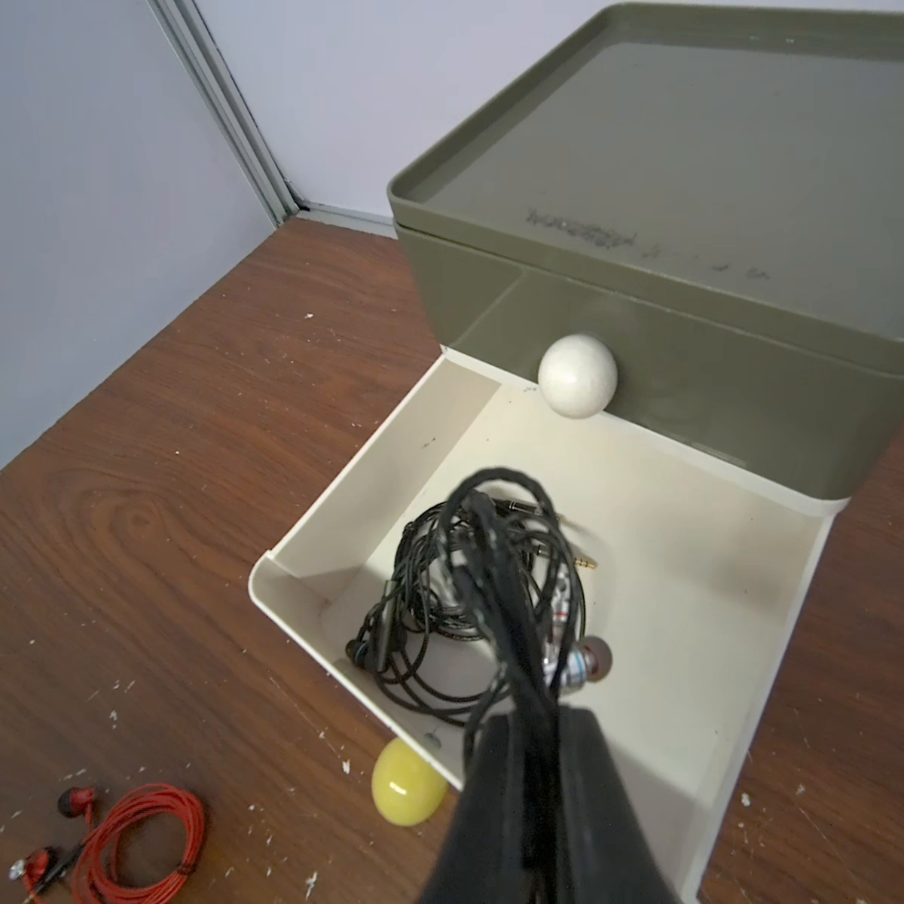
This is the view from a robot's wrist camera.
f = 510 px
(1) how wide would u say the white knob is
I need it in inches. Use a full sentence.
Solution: The span of the white knob from edge to edge is 1.1 inches.
